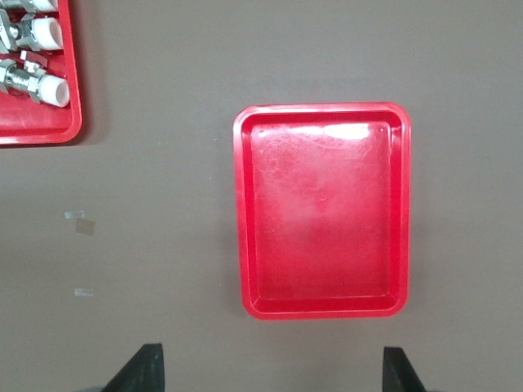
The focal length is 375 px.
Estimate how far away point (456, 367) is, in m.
0.642
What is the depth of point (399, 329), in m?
0.632
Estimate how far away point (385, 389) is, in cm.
14.4
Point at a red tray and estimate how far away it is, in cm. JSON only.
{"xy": [324, 218], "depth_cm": 60.1}
